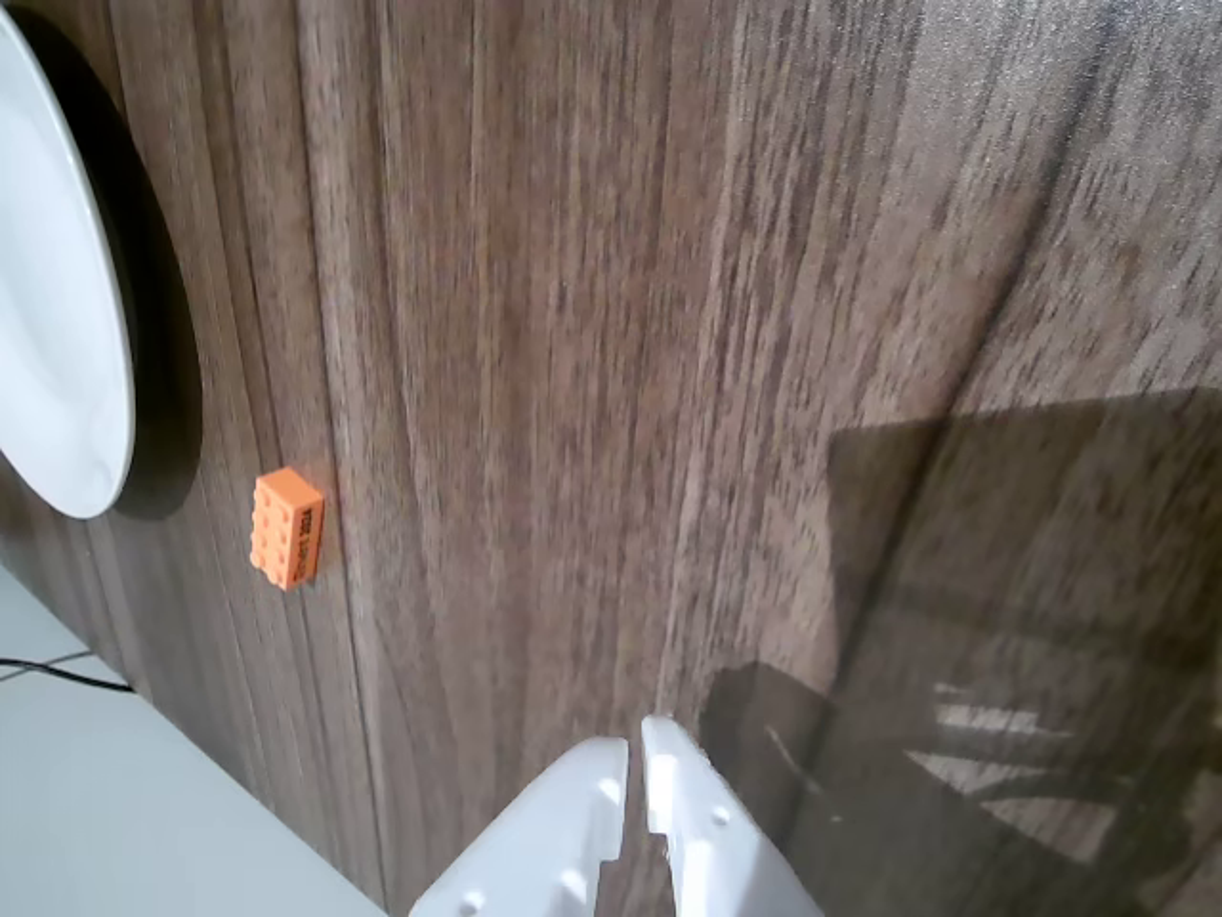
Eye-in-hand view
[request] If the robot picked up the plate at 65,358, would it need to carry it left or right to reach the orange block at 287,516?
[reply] Right.
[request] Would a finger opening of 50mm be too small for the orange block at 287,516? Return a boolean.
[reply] False
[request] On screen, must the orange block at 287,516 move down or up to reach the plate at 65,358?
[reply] Up.
